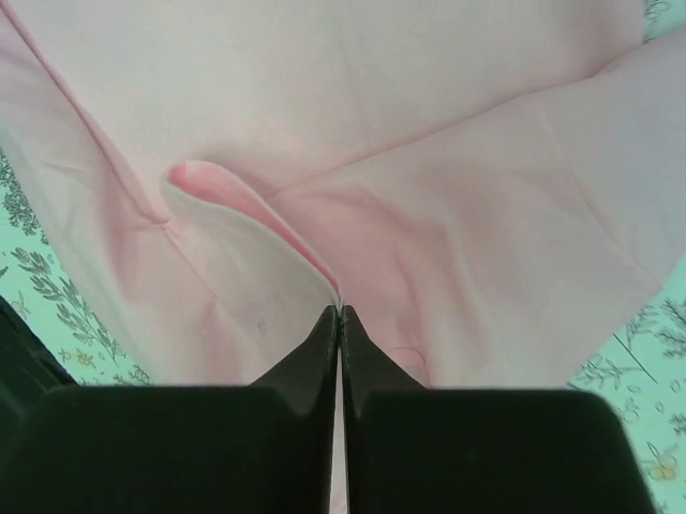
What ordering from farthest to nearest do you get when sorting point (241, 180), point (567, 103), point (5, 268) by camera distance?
point (5, 268)
point (241, 180)
point (567, 103)

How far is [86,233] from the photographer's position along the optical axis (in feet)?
0.830

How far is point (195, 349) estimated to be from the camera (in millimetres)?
258

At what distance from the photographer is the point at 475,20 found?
208 millimetres

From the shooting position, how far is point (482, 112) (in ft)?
0.654

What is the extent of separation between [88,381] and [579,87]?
0.370 m

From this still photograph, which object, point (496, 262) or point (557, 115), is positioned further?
point (496, 262)

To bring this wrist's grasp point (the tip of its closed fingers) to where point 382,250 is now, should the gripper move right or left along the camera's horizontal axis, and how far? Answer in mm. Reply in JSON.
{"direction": "right", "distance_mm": 23}

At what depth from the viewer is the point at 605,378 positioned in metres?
0.241

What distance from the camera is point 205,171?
0.791ft

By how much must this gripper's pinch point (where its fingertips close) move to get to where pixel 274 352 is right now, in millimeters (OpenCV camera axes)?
(-38, 34, 96)

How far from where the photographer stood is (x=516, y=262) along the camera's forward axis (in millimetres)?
214

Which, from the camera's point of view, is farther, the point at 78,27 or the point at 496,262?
the point at 78,27

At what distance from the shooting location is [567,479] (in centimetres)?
3.0

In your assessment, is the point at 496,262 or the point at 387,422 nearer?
the point at 387,422

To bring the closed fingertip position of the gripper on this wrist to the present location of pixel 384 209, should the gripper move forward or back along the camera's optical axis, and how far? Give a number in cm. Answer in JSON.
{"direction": "forward", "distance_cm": 7.7}

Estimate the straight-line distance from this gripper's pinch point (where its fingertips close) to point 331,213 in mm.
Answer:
102

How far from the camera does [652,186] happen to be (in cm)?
19.8

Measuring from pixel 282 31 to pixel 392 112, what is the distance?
0.075m

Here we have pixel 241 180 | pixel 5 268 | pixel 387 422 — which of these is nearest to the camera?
pixel 387 422

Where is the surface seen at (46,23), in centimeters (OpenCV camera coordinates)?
(-17.9, -14.4, 25.1)

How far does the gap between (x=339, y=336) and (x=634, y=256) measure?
173 mm

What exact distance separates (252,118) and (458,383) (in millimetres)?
188

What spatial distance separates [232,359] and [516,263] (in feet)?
0.566

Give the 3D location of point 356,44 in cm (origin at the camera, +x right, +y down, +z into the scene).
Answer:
(0.7, -11.5, 22.1)

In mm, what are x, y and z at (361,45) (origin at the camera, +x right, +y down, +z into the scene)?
(10, -114, 221)

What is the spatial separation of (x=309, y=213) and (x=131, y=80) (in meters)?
0.135
